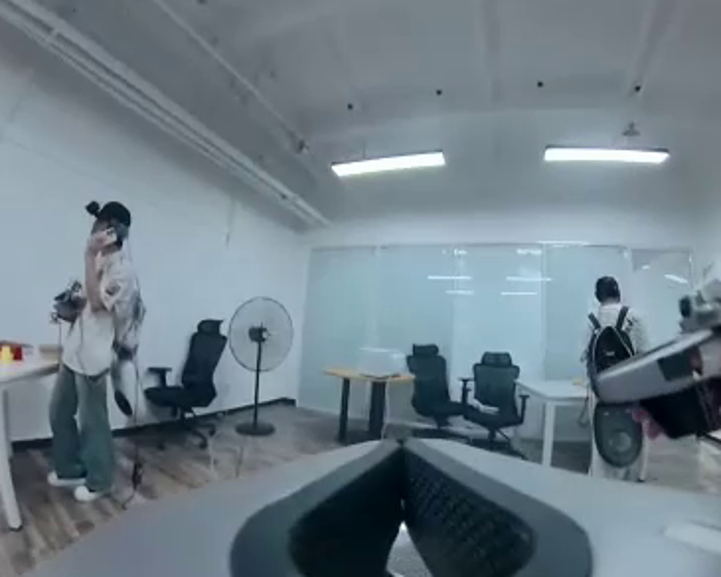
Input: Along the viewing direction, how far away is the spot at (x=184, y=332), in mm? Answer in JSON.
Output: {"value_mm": 3065}
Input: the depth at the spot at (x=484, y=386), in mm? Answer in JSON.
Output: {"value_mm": 3100}
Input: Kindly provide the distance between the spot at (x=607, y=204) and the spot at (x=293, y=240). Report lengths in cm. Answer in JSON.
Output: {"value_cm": 476.1}
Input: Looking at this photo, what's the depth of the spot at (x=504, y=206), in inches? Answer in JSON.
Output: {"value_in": 150.0}
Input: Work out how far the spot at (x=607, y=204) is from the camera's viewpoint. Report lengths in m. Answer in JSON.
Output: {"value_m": 3.203}
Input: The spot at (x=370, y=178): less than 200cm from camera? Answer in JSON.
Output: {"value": false}
